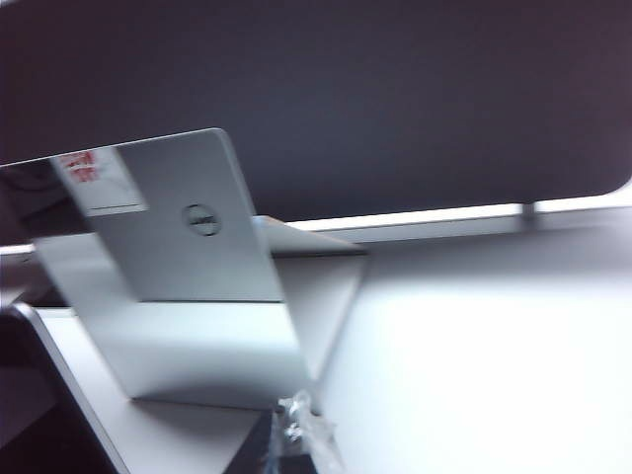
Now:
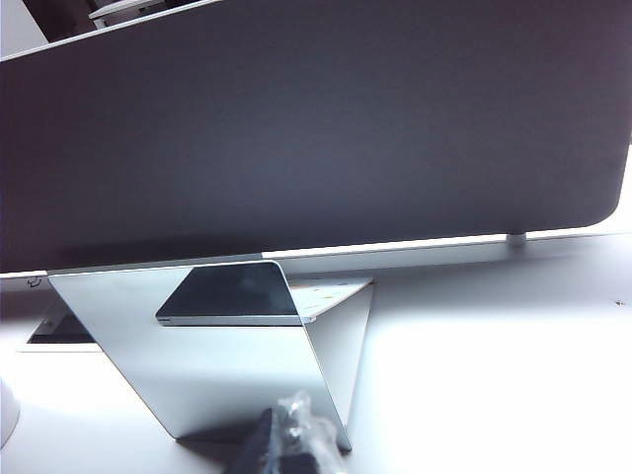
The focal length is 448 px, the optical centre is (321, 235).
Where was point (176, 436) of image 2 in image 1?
[132, 396]
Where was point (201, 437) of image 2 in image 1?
[158, 398]
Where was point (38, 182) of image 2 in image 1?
[33, 137]
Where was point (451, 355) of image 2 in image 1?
[448, 319]
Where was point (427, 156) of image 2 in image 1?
[427, 104]
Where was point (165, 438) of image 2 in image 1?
[121, 397]
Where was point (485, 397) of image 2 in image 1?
[483, 361]
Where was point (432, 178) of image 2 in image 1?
[433, 131]
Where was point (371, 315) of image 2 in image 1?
[364, 284]
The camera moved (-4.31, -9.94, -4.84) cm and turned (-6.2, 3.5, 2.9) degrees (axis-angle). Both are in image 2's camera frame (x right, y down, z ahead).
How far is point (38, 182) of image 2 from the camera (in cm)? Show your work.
In image 1: (33, 137)
Lens distortion: small
Without the rotation = (33, 137) rotated by (6.2, -3.5, -2.9) degrees = (-23, 96)
Disparity in y = 96 - 182 = -86 px
Pixels from centre = 96 - 235 = -139 px
Depth = (focal length * move down - pixels from centre * move ahead) / disparity = (448 * (-9.94) - (-139) * (-4.84)) / (-86) = (-4453.12 - 672.76) / (-86) = -5125.88 / (-86) = 59.6 cm
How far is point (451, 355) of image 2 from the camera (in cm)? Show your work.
In image 1: (448, 319)
Lens distortion: small
Without the rotation = (448, 319) rotated by (6.2, -3.5, -2.9) degrees = (420, 263)
Disparity in y = 263 - 355 = -92 px
Pixels from centre = 263 - 235 = 28 px
Depth = (focal length * move down - pixels from centre * move ahead) / disparity = (448 * (-9.94) - 28 * (-4.84)) / (-92) = (-4453.12 - (-135.52)) / (-92) = -4317.6 / (-92) = 46.9 cm
